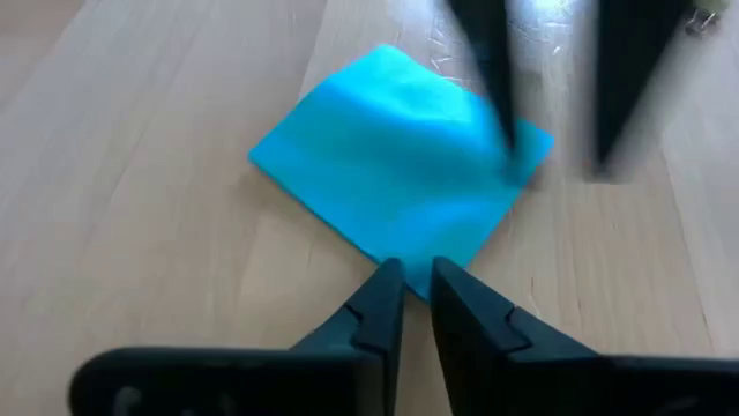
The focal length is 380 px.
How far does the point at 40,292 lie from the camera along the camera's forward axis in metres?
0.104

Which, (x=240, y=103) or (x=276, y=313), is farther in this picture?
(x=240, y=103)

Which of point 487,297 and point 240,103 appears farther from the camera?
point 240,103

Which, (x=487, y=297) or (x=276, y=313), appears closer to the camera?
(x=487, y=297)

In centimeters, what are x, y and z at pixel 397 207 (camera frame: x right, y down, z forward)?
(0.8, -0.1, 11.3)

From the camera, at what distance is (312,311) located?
104mm

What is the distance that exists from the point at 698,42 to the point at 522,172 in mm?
121

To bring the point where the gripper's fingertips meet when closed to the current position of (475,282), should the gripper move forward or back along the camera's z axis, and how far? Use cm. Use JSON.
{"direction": "back", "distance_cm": 2.3}

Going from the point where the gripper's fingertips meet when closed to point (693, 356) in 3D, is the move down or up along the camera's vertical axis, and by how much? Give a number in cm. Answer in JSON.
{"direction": "down", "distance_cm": 2.3}

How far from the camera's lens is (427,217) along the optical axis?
0.365 ft

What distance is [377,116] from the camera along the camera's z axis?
0.120 m

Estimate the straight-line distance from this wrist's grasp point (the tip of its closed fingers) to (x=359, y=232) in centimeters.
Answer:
1.9

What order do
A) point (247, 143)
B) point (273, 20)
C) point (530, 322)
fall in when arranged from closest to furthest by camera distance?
point (530, 322) → point (247, 143) → point (273, 20)

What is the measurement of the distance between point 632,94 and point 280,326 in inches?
4.12

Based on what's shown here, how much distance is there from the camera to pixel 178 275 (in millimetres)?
109

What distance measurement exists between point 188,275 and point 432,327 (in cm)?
7.2

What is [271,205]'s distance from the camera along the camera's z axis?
0.385 ft

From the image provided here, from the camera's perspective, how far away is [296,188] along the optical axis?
11.4cm

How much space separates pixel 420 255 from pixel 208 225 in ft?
0.217

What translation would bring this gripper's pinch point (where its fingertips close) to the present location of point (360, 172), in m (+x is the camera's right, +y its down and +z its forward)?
(-0.014, -0.031, 0.007)

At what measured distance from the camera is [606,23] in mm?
76

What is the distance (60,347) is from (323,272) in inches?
2.86

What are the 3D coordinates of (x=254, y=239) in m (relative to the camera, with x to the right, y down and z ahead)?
(-0.036, 0.009, 0.114)

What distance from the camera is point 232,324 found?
105 mm

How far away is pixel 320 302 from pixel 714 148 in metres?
0.157

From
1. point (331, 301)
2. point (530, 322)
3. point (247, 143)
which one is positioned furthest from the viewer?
point (247, 143)

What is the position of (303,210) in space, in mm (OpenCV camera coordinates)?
(-22, 0, 117)
